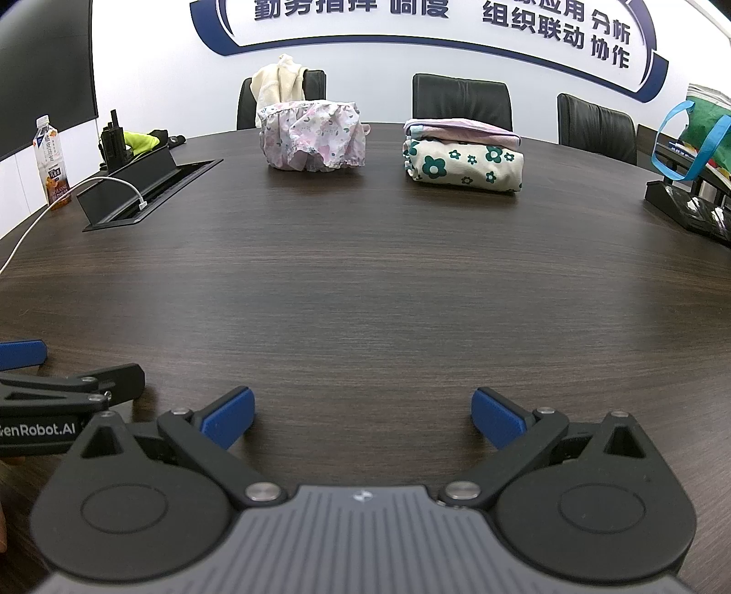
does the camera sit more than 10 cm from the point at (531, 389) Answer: yes
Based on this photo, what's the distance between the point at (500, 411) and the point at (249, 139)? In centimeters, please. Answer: My estimate is 84.6 cm.
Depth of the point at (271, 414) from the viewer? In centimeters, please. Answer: Maybe 15.3 cm.
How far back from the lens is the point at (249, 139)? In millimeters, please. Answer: Depth: 731 mm.
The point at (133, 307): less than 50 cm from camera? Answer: yes
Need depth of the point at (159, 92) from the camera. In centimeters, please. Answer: The depth is 173.4 cm.
